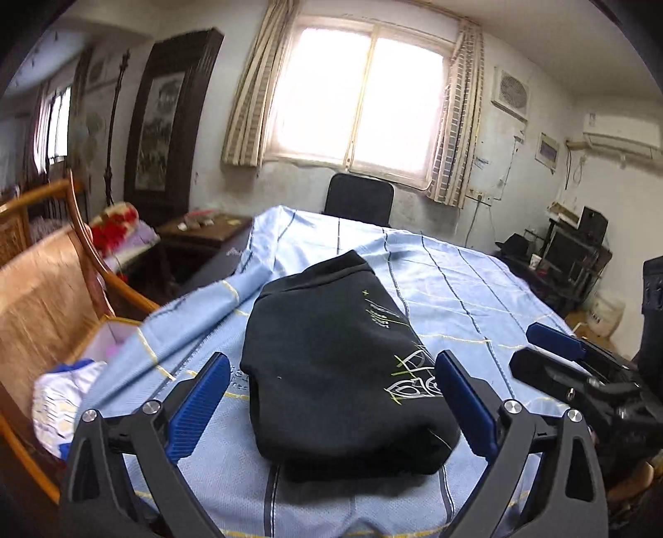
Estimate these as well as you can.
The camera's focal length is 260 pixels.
Is the spot at pixel (x=190, y=472) more remote from the camera than the spot at pixel (x=292, y=280)?
Answer:
No
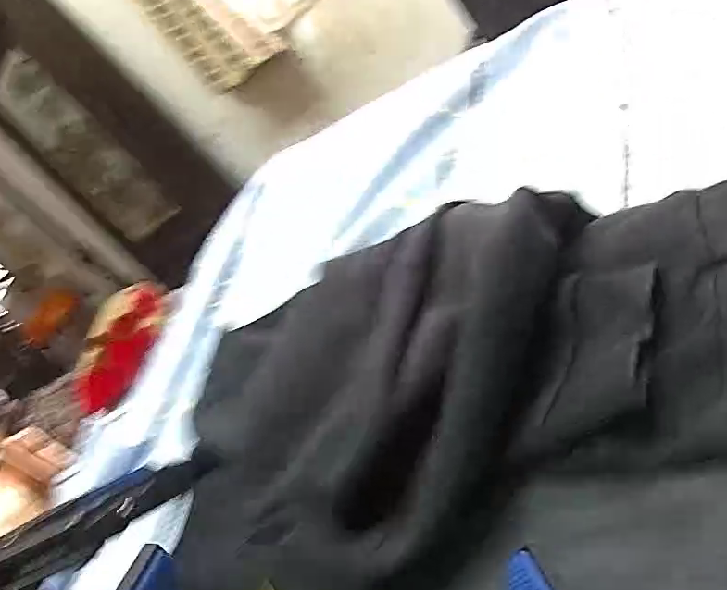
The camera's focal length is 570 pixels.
Is the spot at pixel (x=79, y=18) more remote from the camera than the spot at pixel (x=518, y=271)?
Answer:
Yes
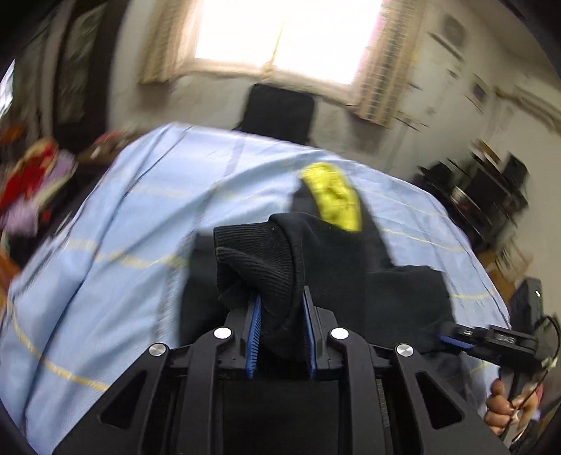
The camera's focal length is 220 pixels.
Is the spot at pixel (x=162, y=346) more remote from the camera than the spot at pixel (x=225, y=72)?
Answer:
No
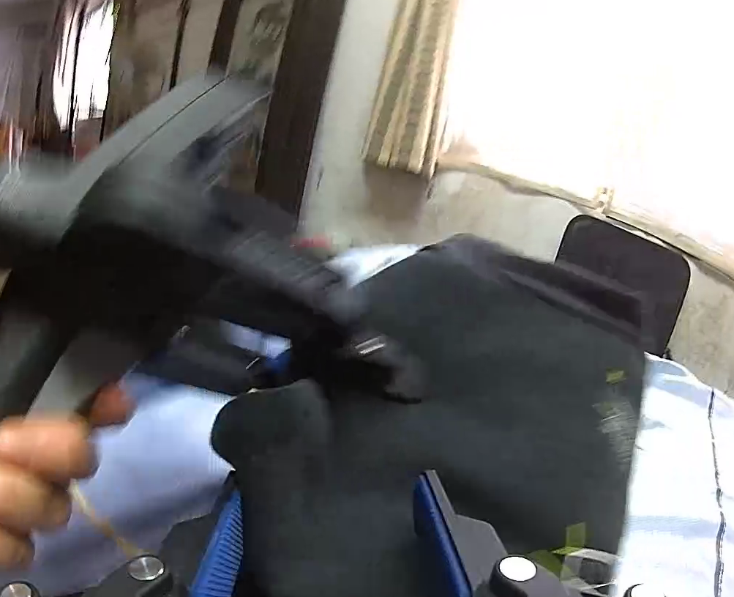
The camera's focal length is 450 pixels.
Is the spot at pixel (x=573, y=160) more remote from the camera than the spot at pixel (x=252, y=3)?
Answer:
No
